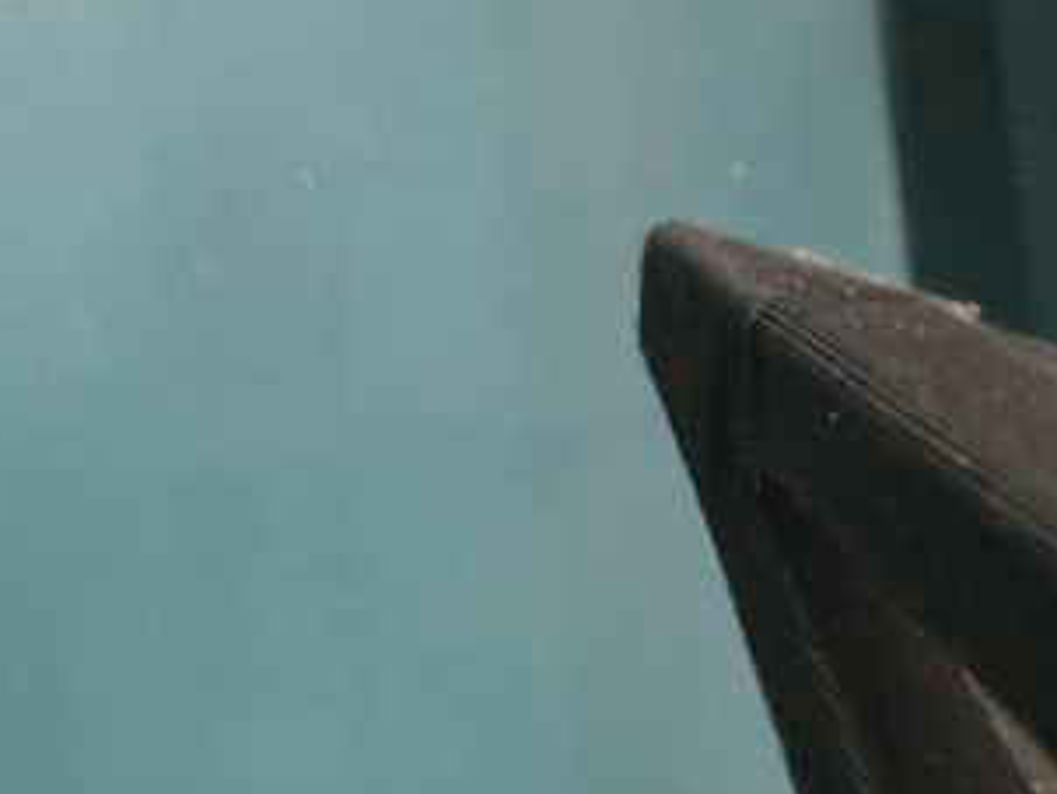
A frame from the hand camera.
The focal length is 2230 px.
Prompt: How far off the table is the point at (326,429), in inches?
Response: 0.0 inches

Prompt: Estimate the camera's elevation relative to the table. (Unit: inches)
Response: 9.0 inches

